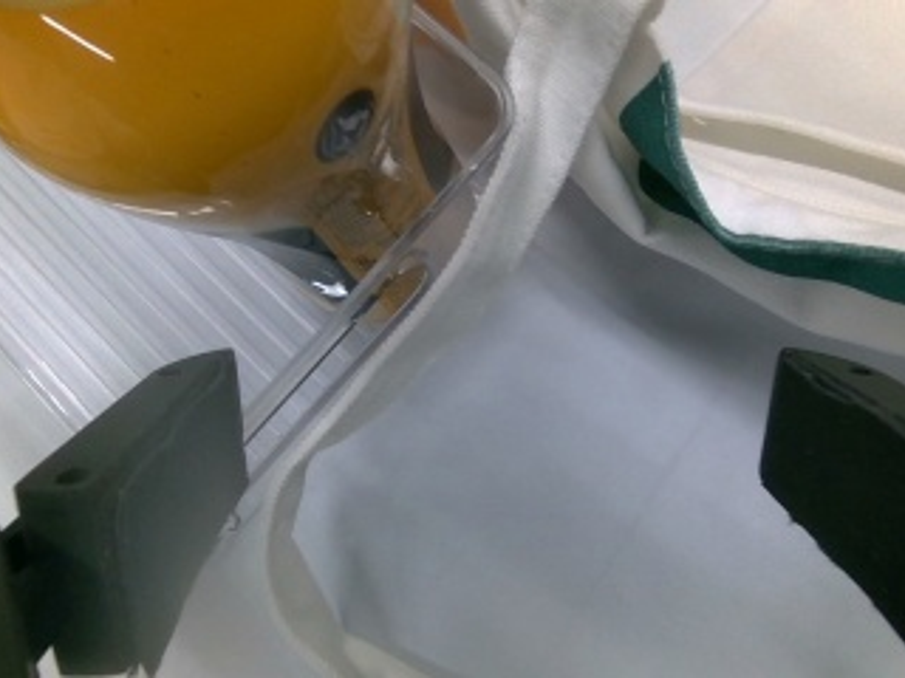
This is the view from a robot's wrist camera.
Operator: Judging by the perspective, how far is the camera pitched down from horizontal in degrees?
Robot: 80
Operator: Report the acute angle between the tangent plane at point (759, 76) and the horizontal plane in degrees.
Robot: 1
